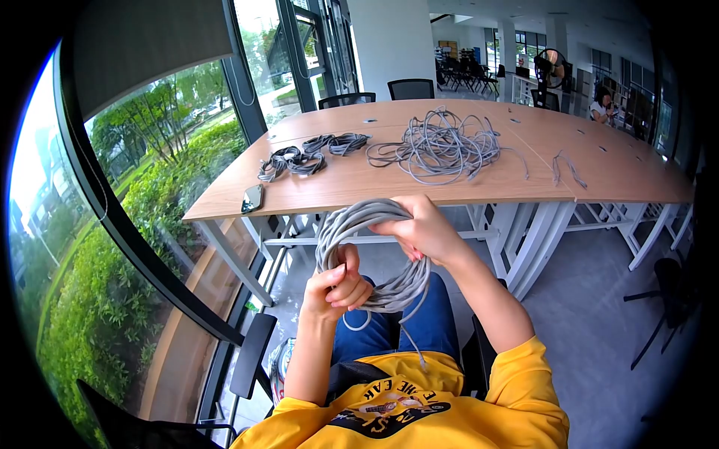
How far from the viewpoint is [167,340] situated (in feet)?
2.592

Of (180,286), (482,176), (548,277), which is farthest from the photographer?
(548,277)

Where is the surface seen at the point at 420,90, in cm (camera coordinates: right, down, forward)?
(60.6, -135.4, 198.4)

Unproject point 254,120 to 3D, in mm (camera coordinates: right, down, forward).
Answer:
(-682, -679, 1272)

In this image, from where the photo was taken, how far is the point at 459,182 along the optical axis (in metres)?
0.599

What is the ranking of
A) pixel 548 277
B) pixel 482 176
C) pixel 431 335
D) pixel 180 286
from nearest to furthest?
pixel 431 335 → pixel 482 176 → pixel 180 286 → pixel 548 277

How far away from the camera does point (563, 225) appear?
0.616 meters

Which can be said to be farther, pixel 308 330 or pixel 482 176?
pixel 482 176

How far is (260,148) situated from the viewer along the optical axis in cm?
114.8

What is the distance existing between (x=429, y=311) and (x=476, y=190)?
13.88 inches

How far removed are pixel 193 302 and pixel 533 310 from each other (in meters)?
1.709

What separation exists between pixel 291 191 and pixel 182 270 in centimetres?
114.7

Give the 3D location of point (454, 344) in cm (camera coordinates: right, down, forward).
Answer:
(24.3, 30.8, 50.5)

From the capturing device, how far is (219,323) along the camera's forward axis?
939 mm

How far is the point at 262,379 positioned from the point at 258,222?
897 mm

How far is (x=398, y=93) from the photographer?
2.037m

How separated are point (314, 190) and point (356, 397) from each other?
566 mm

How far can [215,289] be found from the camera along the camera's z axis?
1225mm

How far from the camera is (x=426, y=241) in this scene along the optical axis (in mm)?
221

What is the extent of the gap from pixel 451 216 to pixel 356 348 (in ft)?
5.824

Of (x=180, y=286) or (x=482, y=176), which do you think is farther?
(x=180, y=286)

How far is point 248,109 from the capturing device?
4.045 ft
